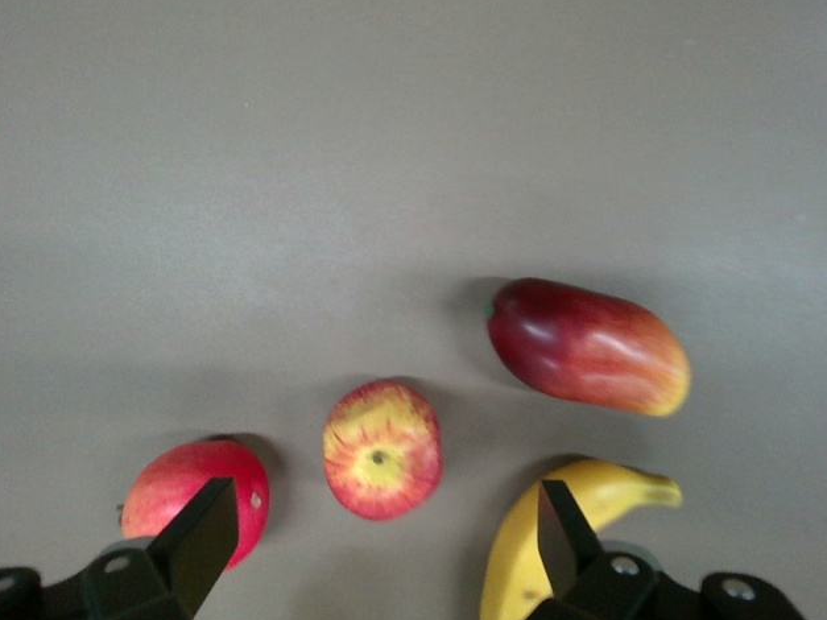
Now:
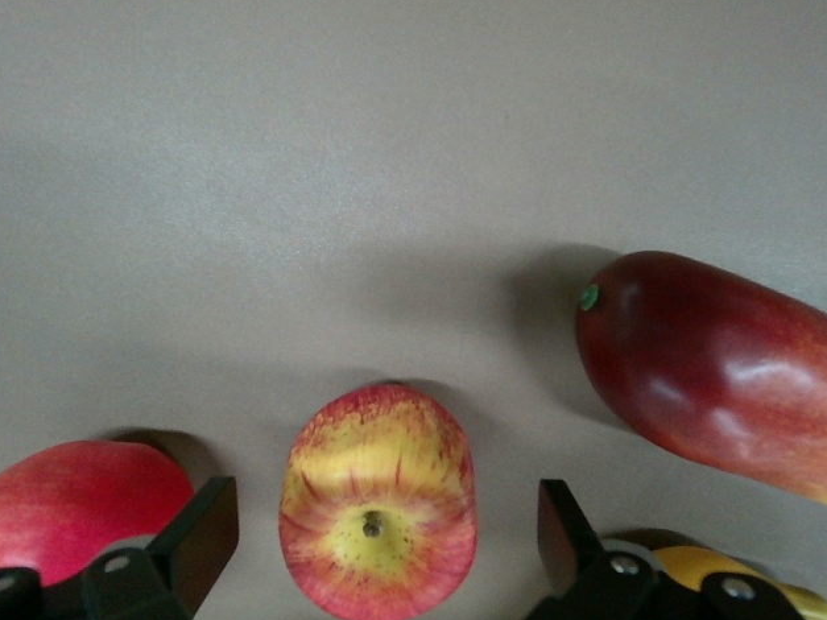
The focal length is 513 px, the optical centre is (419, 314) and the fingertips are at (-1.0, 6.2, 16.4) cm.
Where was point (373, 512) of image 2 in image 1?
[377, 450]
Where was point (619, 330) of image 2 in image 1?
[510, 328]
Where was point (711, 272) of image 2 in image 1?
[556, 286]
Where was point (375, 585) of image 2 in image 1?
[384, 492]
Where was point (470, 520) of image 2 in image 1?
[434, 447]
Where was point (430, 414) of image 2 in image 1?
[405, 392]
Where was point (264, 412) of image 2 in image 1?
[302, 412]
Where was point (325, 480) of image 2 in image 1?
[347, 434]
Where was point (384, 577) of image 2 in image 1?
[389, 487]
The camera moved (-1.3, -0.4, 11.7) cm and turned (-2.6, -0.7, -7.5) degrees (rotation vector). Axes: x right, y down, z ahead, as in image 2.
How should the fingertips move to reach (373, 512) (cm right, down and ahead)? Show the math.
Match in image 1: (377, 450)
Lens distortion: small
Corrected for the turn = (377, 450) rotated by (2.6, 0.7, 7.5) degrees = (368, 419)
Parallax in y = 419 - 512 = -93 px
Pixels from centre = 419 - 314 = 105 px
Depth = (focal length × move down - pixels from centre × move ahead) / parallax = (513 × (-0.4) - 105 × 11.7) / (-93) = (-205.2 - 1228.5) / (-93) = -1433.7 / (-93) = 15.4 cm
Right of the camera = (x - centre x) × depth / focal length = (373 - 419) × 15.4 / 513 = -1.4 cm
Down from the camera = (y - centre y) × depth / focal length = (512 - 314) × 15.4 / 513 = 5.9 cm
From the fingertips = (right, down, depth) - fingertips = (-1.4, 5.9, 15.4) - (-1.0, 6.2, 16.4) = (-0.4, -0.3, -1.0) cm
Between the fingers? yes
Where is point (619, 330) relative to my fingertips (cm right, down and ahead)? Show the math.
Match in image 1: (510, 328)
Lens distortion: small
Corrected for the turn = (510, 328) rotated by (2.6, 0.7, 7.5) degrees = (515, 317)
Parallax in x = 515 - 619 = -104 px
Pixels from centre = 515 - 419 = 96 px
Depth = (focal length × move right - pixels from centre × move ahead) / parallax = (513 × (-1.3) - 96 × 11.7) / (-104) = (-666.9 - 1123.2) / (-104) = -1790.1 / (-104) = 17.2 cm
Right of the camera = (x - centre x) × depth / focal length = (619 - 419) × 17.2 / 513 = 6.7 cm
Down from the camera = (y - centre y) × depth / focal length = (330 - 314) × 17.2 / 513 = 0.5 cm
From the fingertips = (right, down, depth) - fingertips = (6.7, 0.5, 17.2) - (-1.0, 6.2, 16.4) = (7.7, -5.7, 0.8) cm
Between the fingers? no
